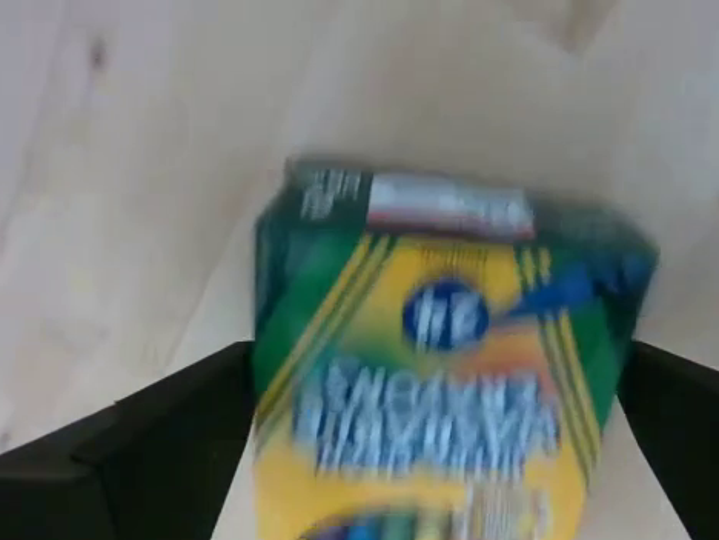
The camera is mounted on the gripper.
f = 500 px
<question>Where along the depth axis is the yellow-green cardboard crayon box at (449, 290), counting from the camera? Tell me briefly.</question>
<answer>Depth: 3.3 inches.</answer>
<question>As viewed from the wrist camera, by how much is the yellow-green cardboard crayon box above or below the gripper's line? Tell me briefly.</question>
<answer>Just 1.0 inches up.</answer>
